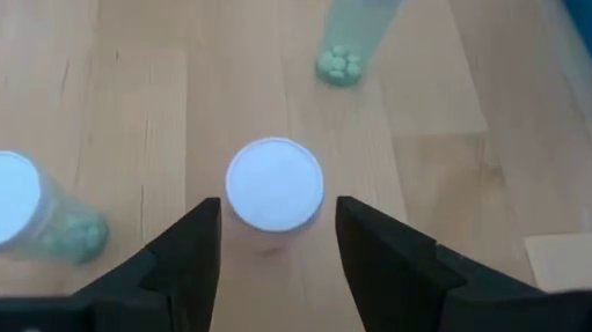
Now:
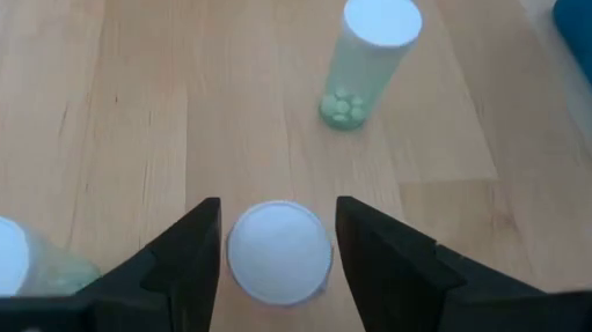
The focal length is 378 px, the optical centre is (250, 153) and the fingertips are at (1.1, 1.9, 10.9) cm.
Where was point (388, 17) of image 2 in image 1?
out of view
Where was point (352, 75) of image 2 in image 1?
[349, 29]
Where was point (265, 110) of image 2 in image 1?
[263, 67]
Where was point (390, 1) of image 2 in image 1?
out of view
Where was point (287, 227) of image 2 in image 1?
[282, 163]
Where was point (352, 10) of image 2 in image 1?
out of view
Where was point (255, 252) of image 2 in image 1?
[250, 189]
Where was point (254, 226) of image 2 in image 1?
[250, 161]
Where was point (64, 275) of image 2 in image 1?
[72, 214]
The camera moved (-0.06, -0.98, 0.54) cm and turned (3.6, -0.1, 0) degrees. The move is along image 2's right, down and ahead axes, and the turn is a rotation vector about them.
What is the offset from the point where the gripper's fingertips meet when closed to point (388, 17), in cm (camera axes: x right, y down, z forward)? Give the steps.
Match in image 1: out of view, so can't triangulate
Estimated depth ≈ 12.6 cm
Right of the camera = (x - centre x) × depth / focal length = (388 - 250) × 12.6 / 378 = 4.6 cm
Down from the camera = (y - centre y) × depth / focal length = (17 - 153) × 12.6 / 378 = -4.5 cm
Offset = (right, down, depth) - fingertips = (4.6, -4.5, 12.6) - (1.1, 1.9, 10.9) = (3.5, -6.4, 1.7) cm
Between the fingers? no
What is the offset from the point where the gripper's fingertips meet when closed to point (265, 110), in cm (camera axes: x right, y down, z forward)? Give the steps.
Match in image 1: (263, 67)
Lens distortion: small
Corrected for the turn = (263, 67) rotated by (-3.6, 0.1, 0) degrees = (263, 92)
Disparity in y = 92 - 110 = -18 px
Pixels from centre = 92 - 153 = -61 px
Depth = (focal length × move down - pixels from centre × move ahead) / disparity = (378 × (-0.98) - (-61) × 0.54) / (-18) = (-370.44 - (-32.94)) / (-18) = -337.5 / (-18) = 18.8 cm
Right of the camera = (x - centre x) × depth / focal length = (265 - 250) × 18.8 / 378 = 0.7 cm
Down from the camera = (y - centre y) × depth / focal length = (110 - 153) × 18.8 / 378 = -2.1 cm
Offset = (right, down, depth) - fingertips = (0.7, -2.1, 18.8) - (1.1, 1.9, 10.9) = (-0.4, -4.0, 7.9) cm
Between the fingers? no
